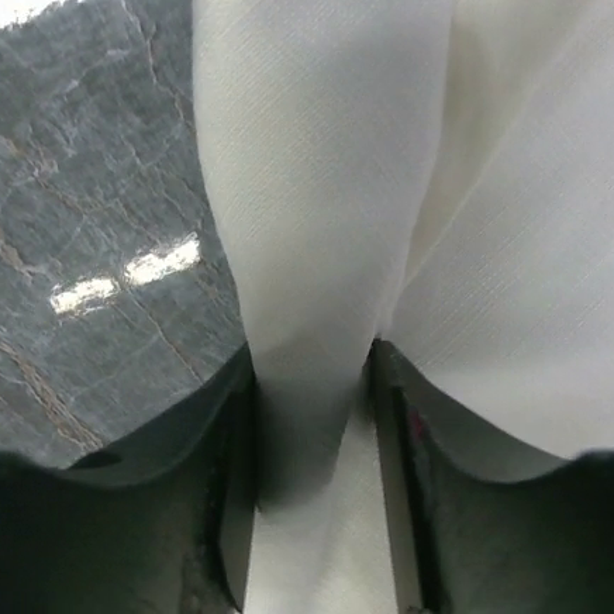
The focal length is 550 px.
Operator: How much further along its pointing direction must the tool tip go to reach the level of the cloth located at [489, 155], in cm? Tell me briefly.
Robot: Still 2.9 centimeters.
Operator: Please report the left/right offset of the cloth from the gripper. (Unit: cm) Tell me briefly.
Robot: That's 4.2 centimeters right.
